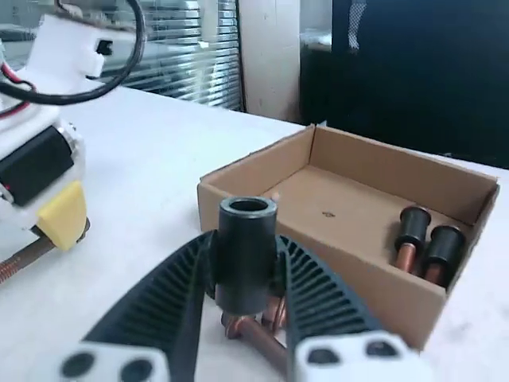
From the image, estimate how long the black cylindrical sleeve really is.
4.1 centimeters
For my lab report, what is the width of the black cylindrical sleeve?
2.0 centimeters
